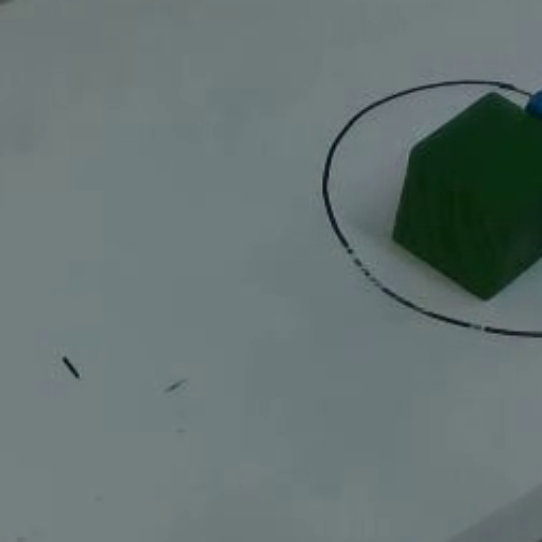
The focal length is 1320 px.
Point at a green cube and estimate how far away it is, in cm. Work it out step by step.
Pixel: (497, 179)
Edges: (443, 271), (531, 116)
Size in the image = √((531 − 443)² + (271 − 116)²) = 178 px
Real size ≈ 6.6 cm
Depth = focal length × real size / size in the image = 1320 × 6.6 / 178 = 48.9 cm
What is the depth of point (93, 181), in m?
0.565
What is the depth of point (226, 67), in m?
0.614
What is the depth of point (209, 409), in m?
0.483
